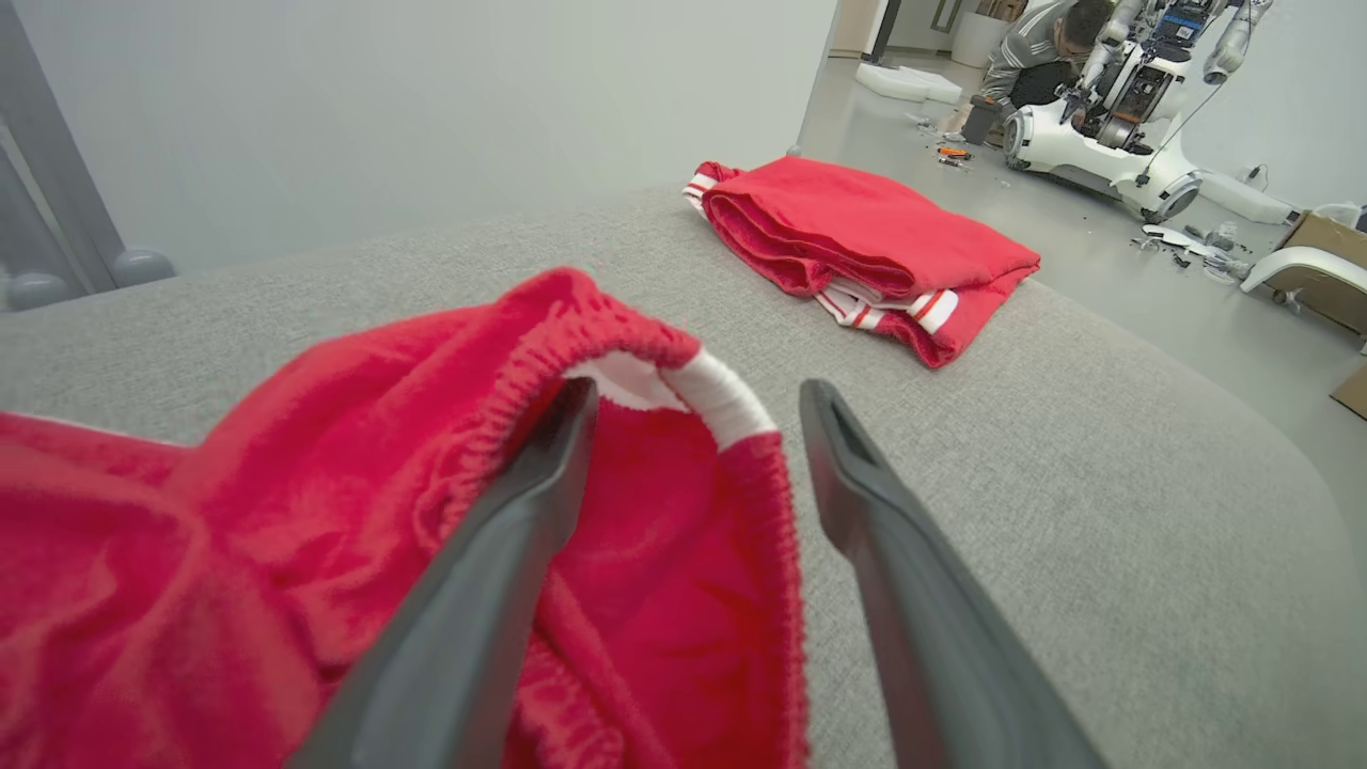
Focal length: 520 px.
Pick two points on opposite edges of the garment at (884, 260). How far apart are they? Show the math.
True size ≈ 21.1 cm
Opposite edges: (698, 169), (991, 313)
Size in pixels = sqrt((991 - 698)^2 + (313 - 169)^2) = 326 px
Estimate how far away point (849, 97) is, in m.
2.704
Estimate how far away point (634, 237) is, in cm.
32.0
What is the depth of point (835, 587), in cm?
15.9
